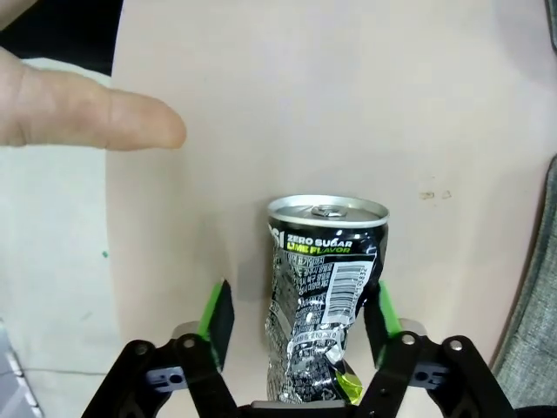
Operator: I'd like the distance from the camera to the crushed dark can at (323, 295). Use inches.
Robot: 4.6 inches.
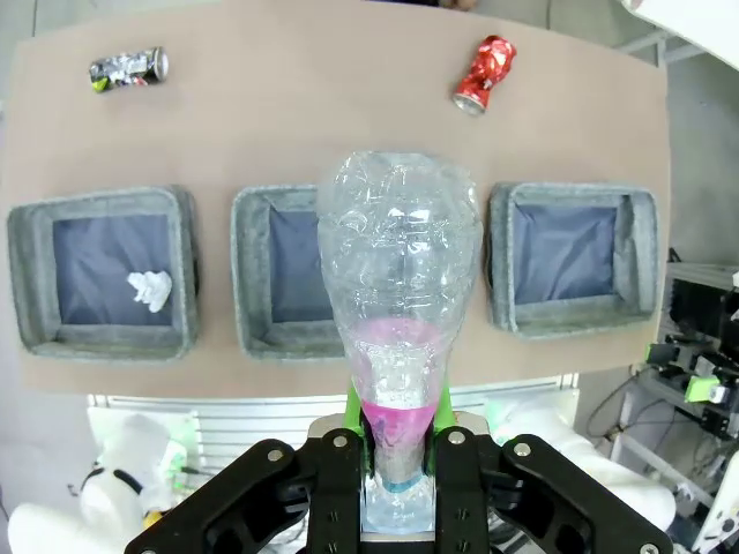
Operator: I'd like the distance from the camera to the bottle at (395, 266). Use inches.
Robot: 3.9 inches.
